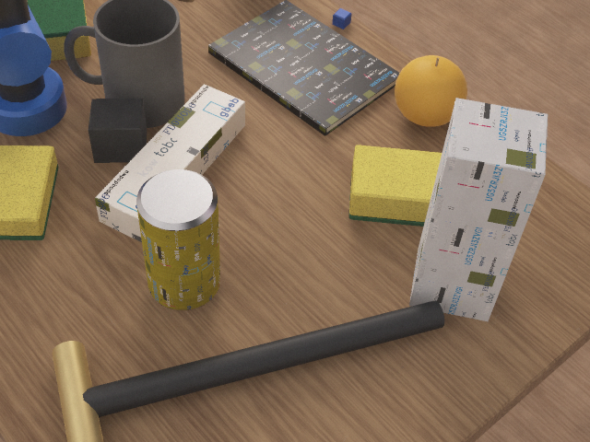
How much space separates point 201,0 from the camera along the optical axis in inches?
42.60

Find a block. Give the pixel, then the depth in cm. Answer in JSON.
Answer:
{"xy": [341, 18], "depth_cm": 104.7}

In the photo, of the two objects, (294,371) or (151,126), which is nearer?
(294,371)

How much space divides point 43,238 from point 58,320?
95mm

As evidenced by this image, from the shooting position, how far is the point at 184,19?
1057 millimetres

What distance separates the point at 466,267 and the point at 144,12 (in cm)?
43.3

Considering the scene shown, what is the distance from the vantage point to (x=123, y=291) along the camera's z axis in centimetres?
80.4

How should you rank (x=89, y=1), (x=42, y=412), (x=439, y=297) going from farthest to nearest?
(x=89, y=1), (x=439, y=297), (x=42, y=412)

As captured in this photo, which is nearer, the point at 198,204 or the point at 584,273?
the point at 198,204

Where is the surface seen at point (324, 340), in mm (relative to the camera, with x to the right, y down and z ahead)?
(25, 101, 752)

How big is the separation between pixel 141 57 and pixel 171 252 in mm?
238

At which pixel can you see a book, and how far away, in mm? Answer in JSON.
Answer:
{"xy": [305, 66], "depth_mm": 995}

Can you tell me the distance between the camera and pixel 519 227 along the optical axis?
69.8 centimetres

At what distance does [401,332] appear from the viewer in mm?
769

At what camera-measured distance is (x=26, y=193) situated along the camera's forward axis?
2.729 feet

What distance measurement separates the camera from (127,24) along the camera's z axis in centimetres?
93.0

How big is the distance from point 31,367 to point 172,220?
184mm

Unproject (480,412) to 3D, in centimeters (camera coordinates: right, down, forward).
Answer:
(15.6, 16.1, 74.3)

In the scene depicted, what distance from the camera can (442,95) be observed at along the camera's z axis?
35.71 inches
